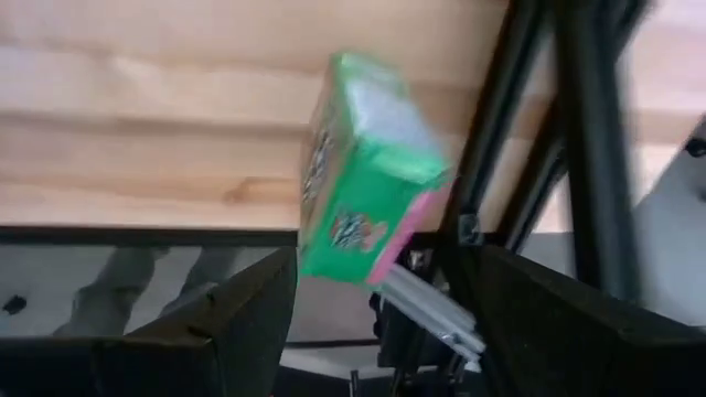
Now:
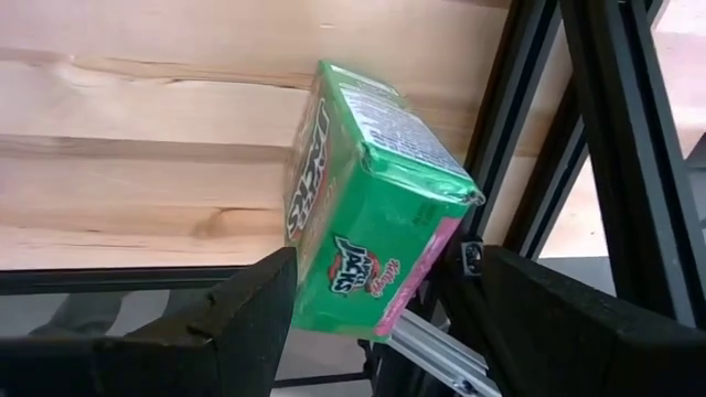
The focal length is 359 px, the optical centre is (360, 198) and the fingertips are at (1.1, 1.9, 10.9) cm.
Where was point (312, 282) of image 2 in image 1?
[317, 239]
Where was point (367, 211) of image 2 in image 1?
[360, 184]
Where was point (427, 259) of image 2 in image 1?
[410, 222]
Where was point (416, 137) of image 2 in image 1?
[406, 124]
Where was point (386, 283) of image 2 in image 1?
[376, 240]
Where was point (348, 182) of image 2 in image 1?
[345, 162]
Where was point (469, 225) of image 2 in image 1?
[467, 199]
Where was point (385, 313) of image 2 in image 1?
[376, 263]
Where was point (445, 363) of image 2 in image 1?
[437, 317]
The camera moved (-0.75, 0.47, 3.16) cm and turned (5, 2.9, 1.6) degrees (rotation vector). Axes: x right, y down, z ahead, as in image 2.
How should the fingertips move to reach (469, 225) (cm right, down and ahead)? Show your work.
Match in image 1: (467, 199)
Lens distortion: small
Without the rotation = (467, 199) rotated by (-5, -2.9, -1.6) degrees = (448, 227)
Disparity in x = 448 − 469 = -21 px
Pixels from centre = 448 − 360 = 88 px
Depth = (focal length × move right − pixels from centre × move ahead) ÷ disparity = (359 × (-0.75) − 88 × 3.16) ÷ (-21) = (-269.25 − 278.08) ÷ (-21) = -547.33 ÷ (-21) = 26.1 cm
Right of the camera = (x − centre x) × depth ÷ focal length = (469 − 360) × 26.1 ÷ 359 = 7.9 cm
Down from the camera = (y − centre y) × depth ÷ focal length = (225 − 198) × 26.1 ÷ 359 = 2.0 cm
From the fingertips = (right, down, depth) − fingertips = (7.9, 2.0, 26.1) − (1.1, 1.9, 10.9) = (6.8, 0.1, 15.2) cm
Is that point where the fingertips would close? no
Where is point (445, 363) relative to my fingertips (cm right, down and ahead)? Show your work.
Match in image 1: (437, 317)
Lens distortion: small
Without the rotation = (437, 317) rotated by (-5, -2.9, -1.6) degrees = (424, 349)
Disparity in x = 424 − 445 = -21 px
Pixels from centre = 424 − 360 = 64 px
Depth = (focal length × move right − pixels from centre × move ahead) ÷ disparity = (359 × (-0.75) − 64 × 3.16) ÷ (-21) = (-269.25 − 202.24) ÷ (-21) = -471.49 ÷ (-21) = 22.5 cm
Right of the camera = (x − centre x) × depth ÷ focal length = (445 − 360) × 22.5 ÷ 359 = 5.3 cm
Down from the camera = (y − centre y) × depth ÷ focal length = (363 − 198) × 22.5 ÷ 359 = 10.3 cm
From the fingertips = (right, down, depth) − fingertips = (5.3, 10.3, 22.5) − (1.1, 1.9, 10.9) = (4.2, 8.4, 11.6) cm
Is that point where the fingertips would close? no
